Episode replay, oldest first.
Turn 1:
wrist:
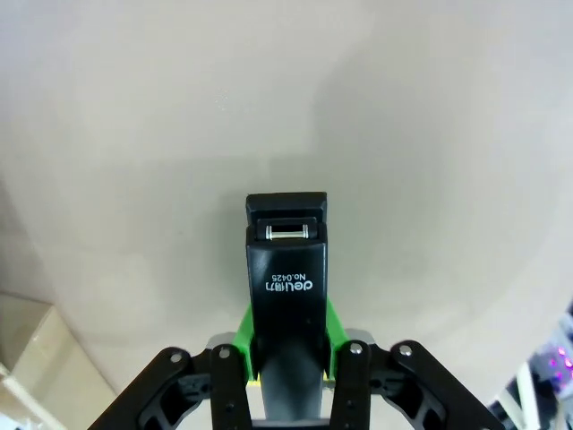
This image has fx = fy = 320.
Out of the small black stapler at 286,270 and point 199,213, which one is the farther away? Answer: Point 199,213
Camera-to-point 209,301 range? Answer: 21.5 centimeters
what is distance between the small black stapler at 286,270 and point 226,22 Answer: 10.6 centimeters
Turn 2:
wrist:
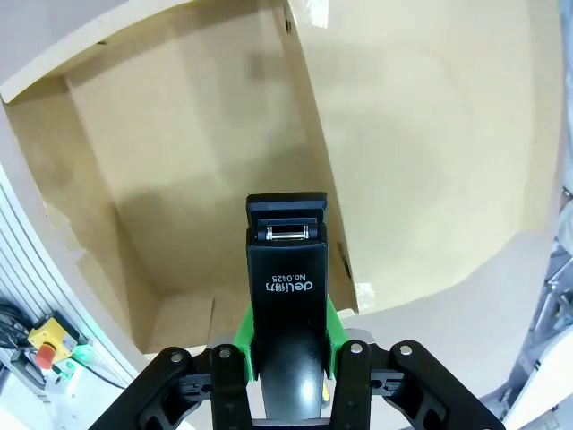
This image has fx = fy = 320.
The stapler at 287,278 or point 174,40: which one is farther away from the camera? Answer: Point 174,40
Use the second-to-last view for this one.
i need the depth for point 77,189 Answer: 16.8 centimeters
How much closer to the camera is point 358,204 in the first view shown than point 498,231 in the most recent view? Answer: 5.3 centimeters
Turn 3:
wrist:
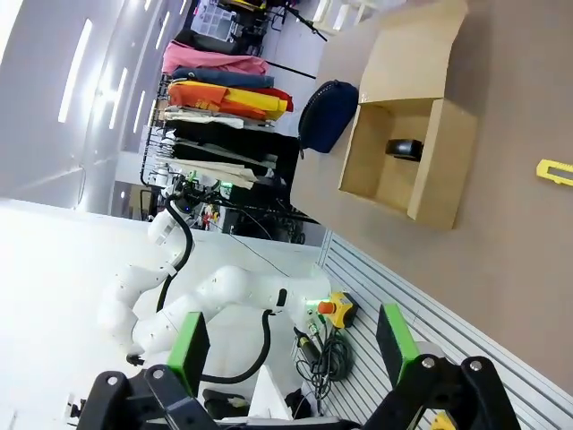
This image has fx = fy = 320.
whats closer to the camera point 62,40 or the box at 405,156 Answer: The box at 405,156
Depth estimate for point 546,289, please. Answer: 29.2 centimeters
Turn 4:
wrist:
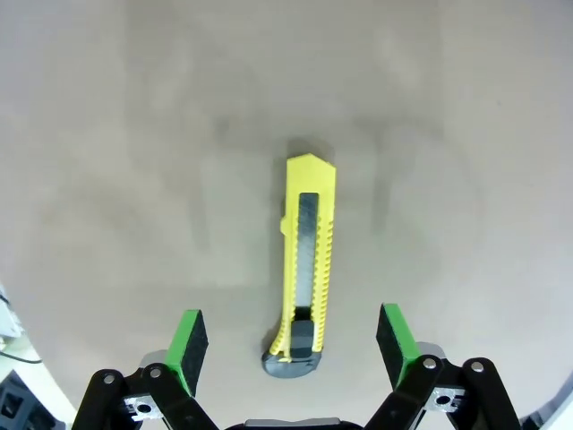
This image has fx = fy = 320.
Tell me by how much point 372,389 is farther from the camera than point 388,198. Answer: 6.6 centimeters
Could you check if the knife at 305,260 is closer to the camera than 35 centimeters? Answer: Yes
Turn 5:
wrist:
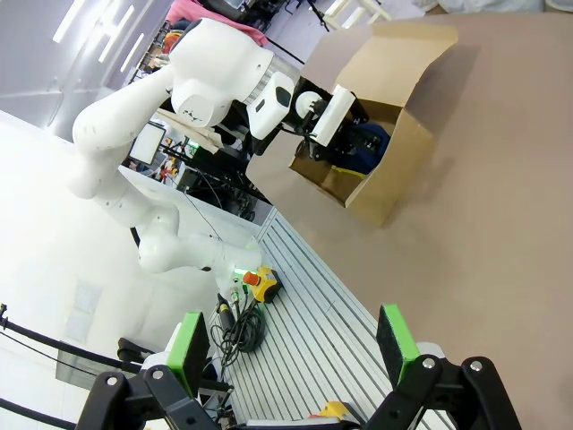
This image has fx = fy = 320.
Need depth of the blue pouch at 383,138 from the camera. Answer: 46.8 centimeters
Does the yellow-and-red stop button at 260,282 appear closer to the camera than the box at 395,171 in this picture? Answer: No
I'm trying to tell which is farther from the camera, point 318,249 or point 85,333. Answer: Point 85,333
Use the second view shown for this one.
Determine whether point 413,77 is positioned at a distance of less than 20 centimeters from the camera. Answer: Yes
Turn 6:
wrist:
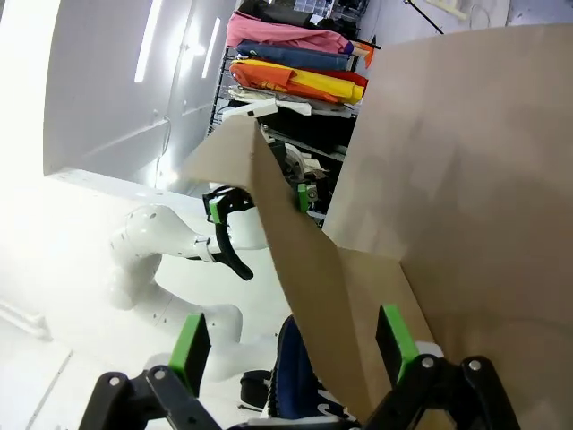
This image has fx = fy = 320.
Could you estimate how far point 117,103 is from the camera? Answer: 257.1 centimeters
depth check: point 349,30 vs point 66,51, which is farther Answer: Point 349,30
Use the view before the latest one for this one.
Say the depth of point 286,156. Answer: 91.5 centimeters
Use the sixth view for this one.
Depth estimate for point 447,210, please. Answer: 30.9 centimeters
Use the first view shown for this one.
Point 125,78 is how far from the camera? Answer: 13.3 centimeters
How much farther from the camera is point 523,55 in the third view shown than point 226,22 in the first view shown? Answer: 21.4 centimeters
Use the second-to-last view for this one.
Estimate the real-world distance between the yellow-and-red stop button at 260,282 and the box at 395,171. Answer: 57.1 centimeters
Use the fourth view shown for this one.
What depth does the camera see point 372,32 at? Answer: 12.6 centimeters
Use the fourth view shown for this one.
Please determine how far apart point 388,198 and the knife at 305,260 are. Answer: 5.3 centimeters
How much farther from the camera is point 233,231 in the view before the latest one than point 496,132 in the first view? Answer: 208.2 centimeters
